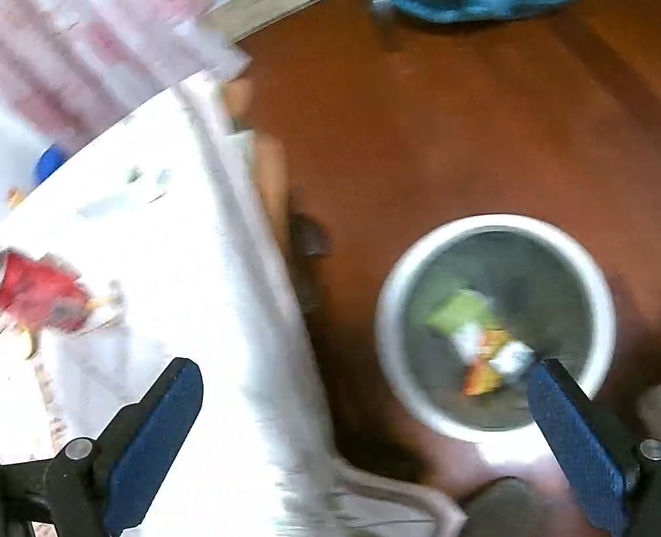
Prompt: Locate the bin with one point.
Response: (401, 275)

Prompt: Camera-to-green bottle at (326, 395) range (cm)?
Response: Green bottle not found.

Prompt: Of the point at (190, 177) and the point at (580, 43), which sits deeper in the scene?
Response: The point at (580, 43).

